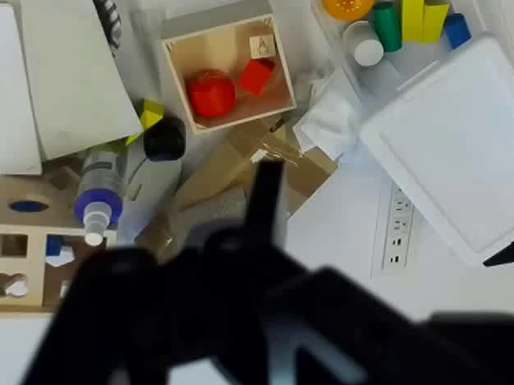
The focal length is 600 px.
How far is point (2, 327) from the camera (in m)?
0.875
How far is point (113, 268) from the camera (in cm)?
10.4
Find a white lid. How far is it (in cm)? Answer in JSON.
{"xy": [457, 139], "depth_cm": 72.8}
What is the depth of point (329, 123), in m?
0.773
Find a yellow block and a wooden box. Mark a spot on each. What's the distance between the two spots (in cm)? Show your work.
Yellow block: pixel (410, 2), depth ≈ 75.3 cm
Wooden box: pixel (206, 38), depth ≈ 73.5 cm
Offset across the image ≈ 25.6 cm
Depth offset = 75.3 - 73.5 = 1.8 cm
Distance = sqrt(offset across the image^2 + depth offset^2) = sqrt(25.6^2 + 1.8^2) = 25.7 cm
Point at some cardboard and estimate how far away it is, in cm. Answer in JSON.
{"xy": [260, 139], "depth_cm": 79.9}
